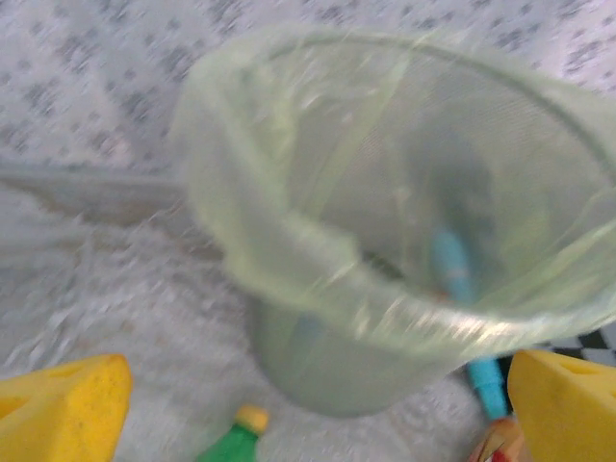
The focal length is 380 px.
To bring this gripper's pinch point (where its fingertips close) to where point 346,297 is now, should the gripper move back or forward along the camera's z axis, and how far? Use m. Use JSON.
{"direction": "forward", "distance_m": 0.054}

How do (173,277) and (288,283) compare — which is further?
(173,277)

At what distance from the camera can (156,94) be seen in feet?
1.582

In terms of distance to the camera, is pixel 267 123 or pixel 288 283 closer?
pixel 288 283

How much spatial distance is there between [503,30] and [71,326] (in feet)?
2.000

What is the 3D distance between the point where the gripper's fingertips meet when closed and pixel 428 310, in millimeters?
76

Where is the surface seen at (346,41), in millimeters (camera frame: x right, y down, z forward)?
(28, -153, 303)

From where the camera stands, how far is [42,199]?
499 millimetres

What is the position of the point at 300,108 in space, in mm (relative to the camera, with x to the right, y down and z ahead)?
(-10, -104, 318)

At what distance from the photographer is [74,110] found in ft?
1.602

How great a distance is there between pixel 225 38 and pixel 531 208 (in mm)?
372

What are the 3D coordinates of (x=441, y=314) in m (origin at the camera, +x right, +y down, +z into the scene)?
(0.053, 0.034, 0.154)

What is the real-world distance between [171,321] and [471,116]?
14.63 inches

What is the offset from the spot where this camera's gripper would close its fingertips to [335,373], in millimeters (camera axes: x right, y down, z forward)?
(15, 68, 180)

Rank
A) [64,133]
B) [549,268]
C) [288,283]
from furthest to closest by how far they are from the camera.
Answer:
[64,133], [549,268], [288,283]

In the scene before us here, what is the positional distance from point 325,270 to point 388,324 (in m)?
0.032

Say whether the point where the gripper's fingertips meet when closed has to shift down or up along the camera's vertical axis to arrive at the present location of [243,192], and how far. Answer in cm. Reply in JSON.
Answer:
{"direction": "up", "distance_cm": 5.2}

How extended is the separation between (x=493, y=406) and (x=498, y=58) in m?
0.342

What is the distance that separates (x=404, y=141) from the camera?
0.367 metres

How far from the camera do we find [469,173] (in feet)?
1.169

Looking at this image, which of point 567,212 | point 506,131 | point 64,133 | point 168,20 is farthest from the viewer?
point 64,133

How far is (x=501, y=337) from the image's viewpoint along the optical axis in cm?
15.5

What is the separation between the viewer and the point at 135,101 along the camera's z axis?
0.487m

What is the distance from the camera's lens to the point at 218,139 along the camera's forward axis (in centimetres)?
17.8

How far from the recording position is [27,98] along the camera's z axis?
1.541 ft

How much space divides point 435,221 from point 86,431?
382 millimetres

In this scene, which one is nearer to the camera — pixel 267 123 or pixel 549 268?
pixel 549 268
